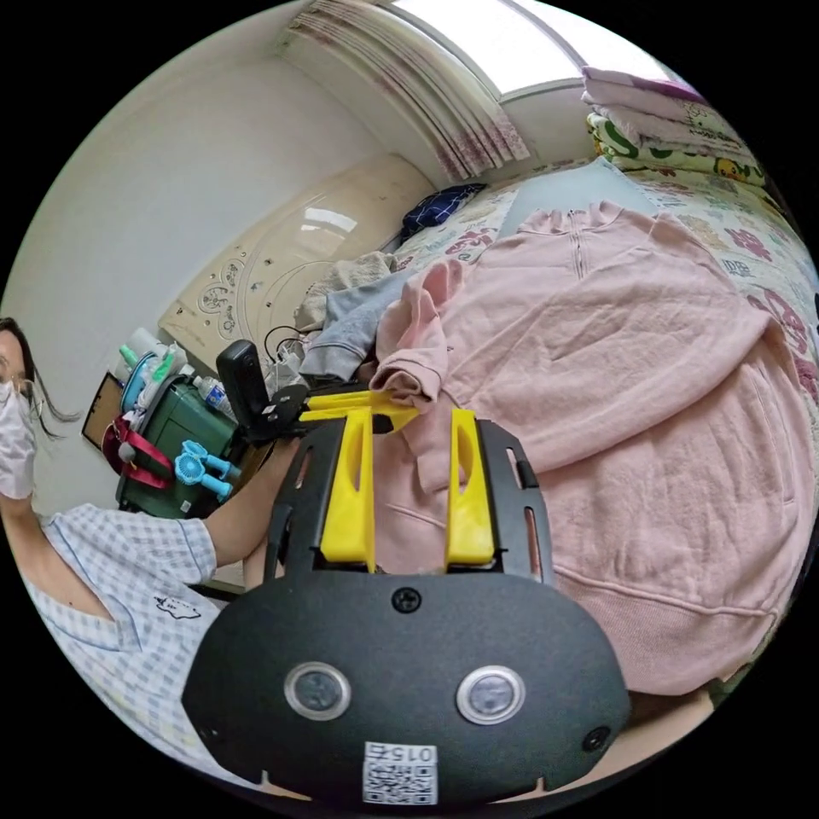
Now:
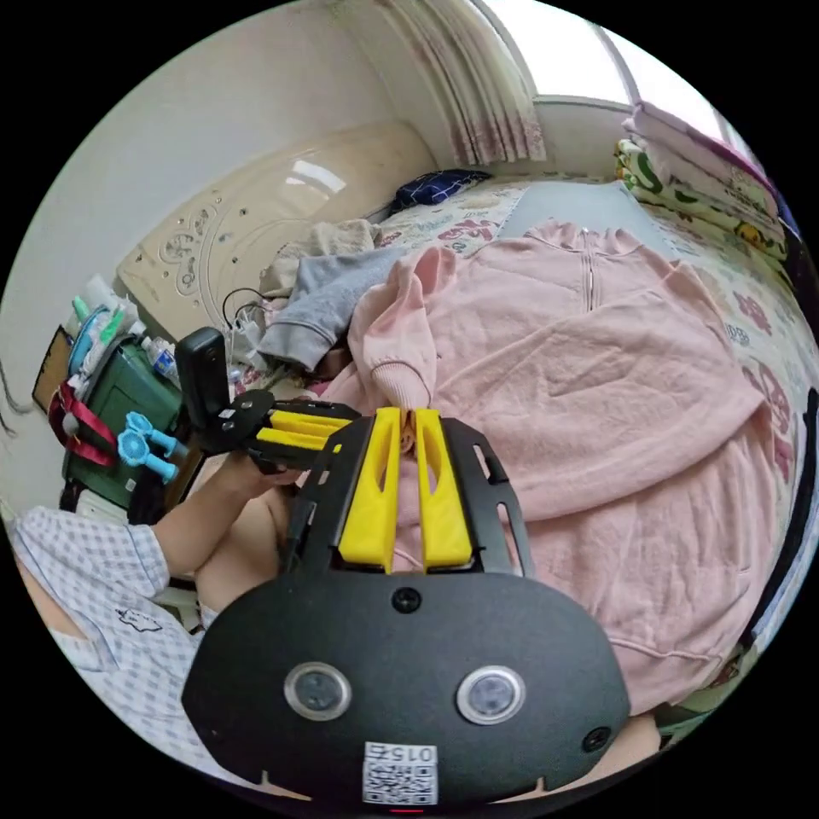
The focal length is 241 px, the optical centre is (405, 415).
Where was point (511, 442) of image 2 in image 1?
[518, 405]
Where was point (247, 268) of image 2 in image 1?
[281, 309]
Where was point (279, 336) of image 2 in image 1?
[316, 358]
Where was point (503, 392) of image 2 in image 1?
[509, 366]
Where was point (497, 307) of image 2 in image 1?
[498, 299]
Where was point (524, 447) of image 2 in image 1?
[530, 407]
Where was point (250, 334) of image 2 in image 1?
[291, 364]
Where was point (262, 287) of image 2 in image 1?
[297, 324]
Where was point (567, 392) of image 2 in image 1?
[567, 353]
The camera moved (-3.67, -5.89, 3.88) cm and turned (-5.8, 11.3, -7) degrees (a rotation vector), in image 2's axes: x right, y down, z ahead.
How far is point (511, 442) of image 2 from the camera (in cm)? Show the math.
In image 1: (518, 405)
Lens distortion: small
Without the rotation = (518, 405) rotated by (5.8, -11.3, 7) degrees = (467, 392)
Disparity in y = 392 - 442 = -50 px
Pixels from centre = 392 - 415 = -23 px
Depth = (focal length × move down - pixels from centre × move ahead) / disparity = (241 × (-5.89) - (-23) × 3.88) / (-50) = (-1419.49 - (-89.24)) / (-50) = -1330.25 / (-50) = 26.6 cm
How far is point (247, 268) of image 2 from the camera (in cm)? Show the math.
In image 1: (281, 309)
Lens distortion: too large to triangulate
Depth by eye ≈ 84.5 cm
